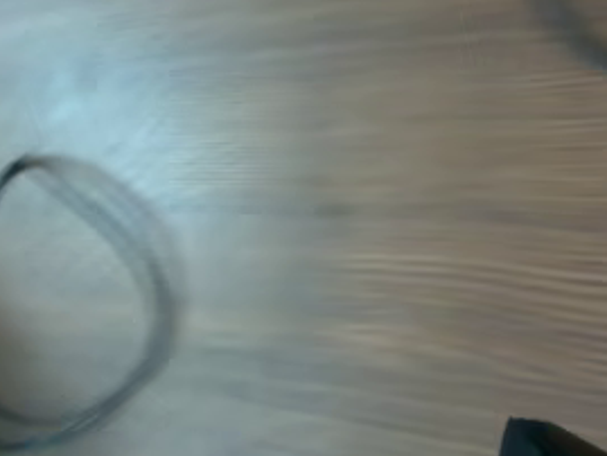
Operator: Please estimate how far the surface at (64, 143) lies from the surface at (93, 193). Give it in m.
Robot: about 0.027 m
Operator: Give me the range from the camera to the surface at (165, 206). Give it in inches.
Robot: about 11.4 in
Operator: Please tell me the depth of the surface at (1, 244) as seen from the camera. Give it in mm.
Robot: about 324 mm
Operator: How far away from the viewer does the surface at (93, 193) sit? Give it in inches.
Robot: about 11.9 in
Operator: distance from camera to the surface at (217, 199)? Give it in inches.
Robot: about 11.1 in
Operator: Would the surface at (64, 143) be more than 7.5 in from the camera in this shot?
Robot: yes
